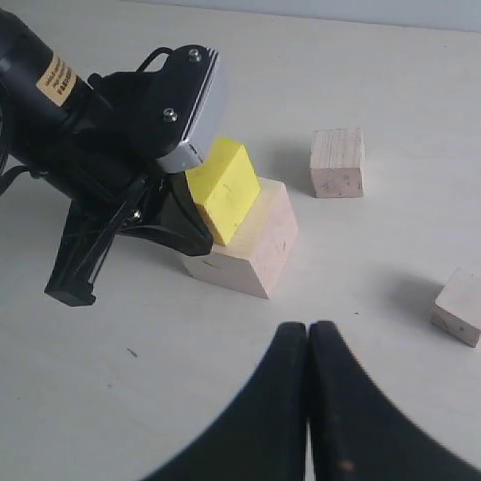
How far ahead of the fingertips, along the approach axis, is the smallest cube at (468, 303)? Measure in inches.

approximately 9.2 inches

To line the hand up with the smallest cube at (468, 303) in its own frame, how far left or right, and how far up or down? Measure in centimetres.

right: 13.0 centimetres; down: 11.9 centimetres

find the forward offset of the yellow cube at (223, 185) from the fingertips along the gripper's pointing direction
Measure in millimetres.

approximately 253 millimetres

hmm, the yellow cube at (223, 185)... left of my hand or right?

left

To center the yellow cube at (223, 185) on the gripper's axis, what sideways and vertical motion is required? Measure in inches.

left: 2.2 inches; down: 1.2 inches

